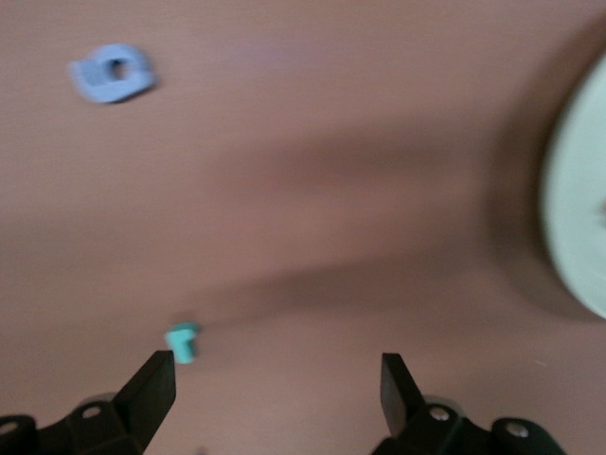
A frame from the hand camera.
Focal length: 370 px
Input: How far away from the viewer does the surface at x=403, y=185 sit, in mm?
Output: I'd say 213 millimeters.
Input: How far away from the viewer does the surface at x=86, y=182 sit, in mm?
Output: I'd say 205 millimeters.
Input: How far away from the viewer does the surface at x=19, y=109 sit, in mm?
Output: I'd say 191 millimeters.
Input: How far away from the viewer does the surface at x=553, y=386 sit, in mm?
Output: I'd say 266 millimeters.
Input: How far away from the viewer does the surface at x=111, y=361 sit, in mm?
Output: I'd say 243 millimeters.
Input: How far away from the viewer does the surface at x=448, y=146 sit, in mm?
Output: I'd say 206 millimeters.
